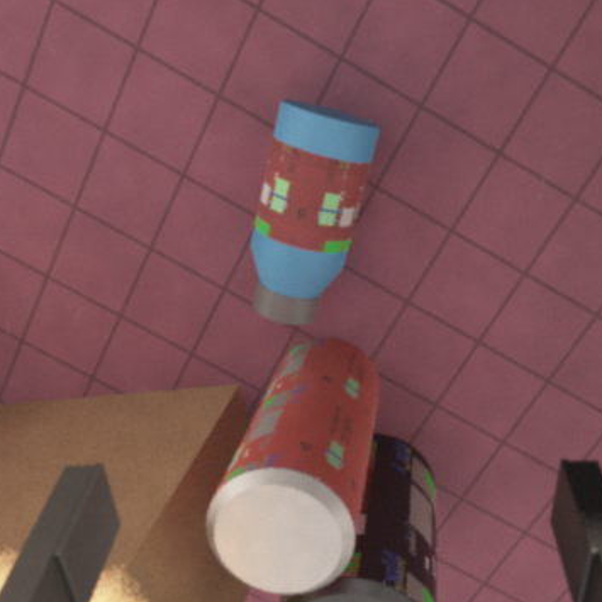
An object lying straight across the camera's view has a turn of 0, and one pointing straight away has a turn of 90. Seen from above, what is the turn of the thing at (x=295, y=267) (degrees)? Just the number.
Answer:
77
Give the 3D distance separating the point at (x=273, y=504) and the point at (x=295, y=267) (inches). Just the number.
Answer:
4
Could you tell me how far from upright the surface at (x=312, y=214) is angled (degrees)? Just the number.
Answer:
77
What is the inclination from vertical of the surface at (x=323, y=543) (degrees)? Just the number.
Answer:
90
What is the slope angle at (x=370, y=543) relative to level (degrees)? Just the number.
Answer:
90
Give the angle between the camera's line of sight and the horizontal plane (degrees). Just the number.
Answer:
69
